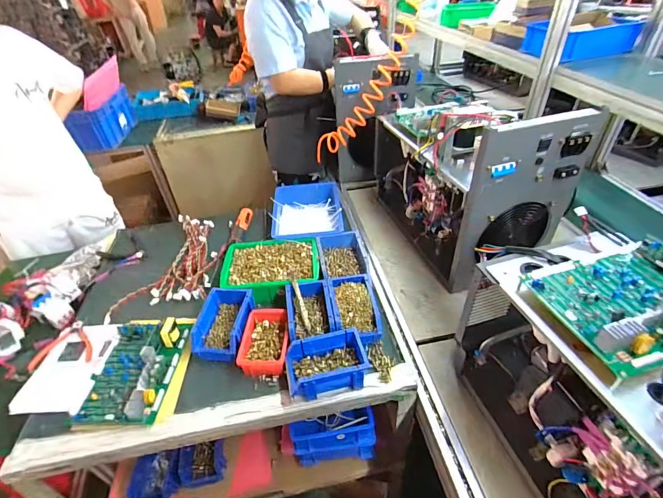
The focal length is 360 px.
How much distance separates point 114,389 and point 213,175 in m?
1.402

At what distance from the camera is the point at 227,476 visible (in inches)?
36.00

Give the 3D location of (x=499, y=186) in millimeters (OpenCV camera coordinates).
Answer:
(357, -133, 761)

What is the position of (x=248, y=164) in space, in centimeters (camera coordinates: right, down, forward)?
(-43.9, -44.4, 189.5)

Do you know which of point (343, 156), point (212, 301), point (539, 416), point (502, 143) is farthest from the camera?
point (343, 156)

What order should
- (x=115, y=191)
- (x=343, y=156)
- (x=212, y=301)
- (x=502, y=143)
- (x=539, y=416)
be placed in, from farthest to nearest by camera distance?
(x=115, y=191) → (x=343, y=156) → (x=212, y=301) → (x=502, y=143) → (x=539, y=416)

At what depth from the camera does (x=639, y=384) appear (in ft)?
1.373

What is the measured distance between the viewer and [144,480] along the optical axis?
90.9cm

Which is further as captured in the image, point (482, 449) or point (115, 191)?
point (115, 191)

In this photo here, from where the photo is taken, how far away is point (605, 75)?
1.223 meters

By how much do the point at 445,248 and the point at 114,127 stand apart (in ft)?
5.374

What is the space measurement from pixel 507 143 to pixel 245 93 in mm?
1825

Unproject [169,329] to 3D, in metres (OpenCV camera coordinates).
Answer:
(-0.358, 0.178, 0.794)

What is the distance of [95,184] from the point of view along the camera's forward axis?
1.364 metres

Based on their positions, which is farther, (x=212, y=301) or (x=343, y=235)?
(x=343, y=235)

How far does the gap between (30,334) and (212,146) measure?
118.2 cm

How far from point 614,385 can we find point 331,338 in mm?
477

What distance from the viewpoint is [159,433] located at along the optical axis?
0.662 m

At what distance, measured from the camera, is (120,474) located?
93.6cm

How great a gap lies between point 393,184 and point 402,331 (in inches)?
23.09

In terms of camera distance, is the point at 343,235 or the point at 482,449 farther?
the point at 343,235

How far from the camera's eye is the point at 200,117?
194.5 centimetres

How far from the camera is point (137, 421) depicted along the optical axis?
0.673m
